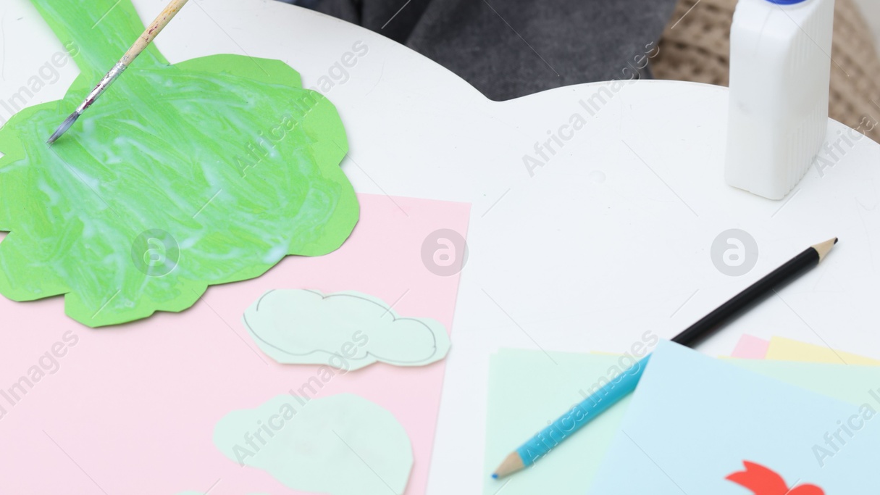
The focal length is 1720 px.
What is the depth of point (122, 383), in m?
0.683
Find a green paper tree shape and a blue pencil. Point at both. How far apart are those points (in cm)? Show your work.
Green paper tree shape: at (158, 174), depth: about 75.5 cm
Blue pencil: at (639, 367), depth: about 66.3 cm
Difference in the image plane: about 20.5 cm
Depth difference = 75.5 - 66.3 = 9.2 cm
Straight-line distance = sqrt(difference in the image plane^2 + depth difference^2) = sqrt(20.5^2 + 9.2^2) = 22.5 cm
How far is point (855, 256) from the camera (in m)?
0.694
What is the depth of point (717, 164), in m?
0.734
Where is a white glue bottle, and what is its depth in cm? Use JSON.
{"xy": [779, 60], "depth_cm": 67.0}
